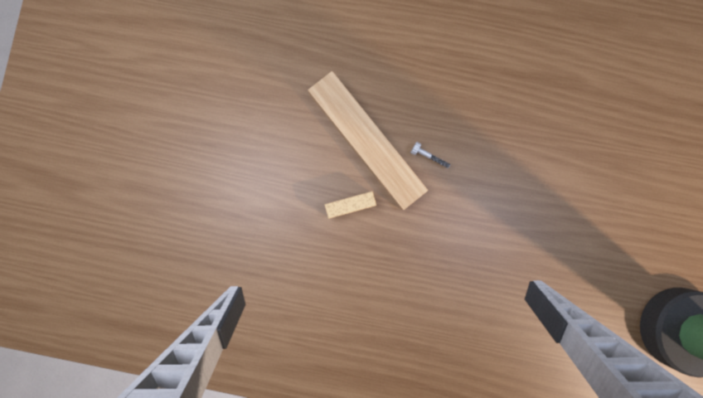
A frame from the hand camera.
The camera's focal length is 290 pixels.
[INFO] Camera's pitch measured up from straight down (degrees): 2
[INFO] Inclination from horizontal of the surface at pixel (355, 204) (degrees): 0
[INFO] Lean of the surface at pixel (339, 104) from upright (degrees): 90
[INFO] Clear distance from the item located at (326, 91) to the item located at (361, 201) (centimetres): 1.4
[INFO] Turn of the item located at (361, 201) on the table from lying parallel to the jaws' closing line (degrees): 14
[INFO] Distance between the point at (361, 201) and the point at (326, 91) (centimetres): 12.7
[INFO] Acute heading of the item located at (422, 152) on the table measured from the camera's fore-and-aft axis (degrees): 58
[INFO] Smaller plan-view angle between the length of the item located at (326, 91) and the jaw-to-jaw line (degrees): 53
